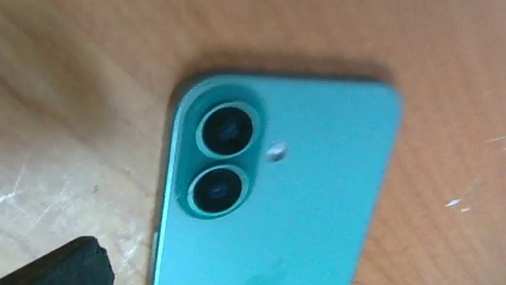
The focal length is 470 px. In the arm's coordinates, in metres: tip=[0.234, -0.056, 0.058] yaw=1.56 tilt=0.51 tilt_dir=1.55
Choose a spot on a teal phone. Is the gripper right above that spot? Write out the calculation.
Teal phone: at (275, 165)
Spot straight below the gripper: (249, 158)
Gap right in the picture ≈ 0.008 m
Gap up in the picture ≈ -0.007 m
Picture right, in the arm's axes = (cos(yaw), sin(yaw)) = (cos(1.56), sin(1.56)) = (0.011, 1.000)
Picture up, in the arm's axes = (-sin(yaw), cos(yaw)) = (-1.000, 0.011)
Move = gap right × picture right + gap up × picture up = 0.008 × (0.011, 1.000) + (-0.007) × (-1.000, 0.011) = (0.007, 0.008) m
Goal = tip + move = (0.234, -0.056) + (0.007, 0.008) = (0.241, -0.048) m
Length of the move = √(0.007² + 0.008²) = 0.011 m
Lined up (within 0.02 m)? 0.011 < 0.02, so yes
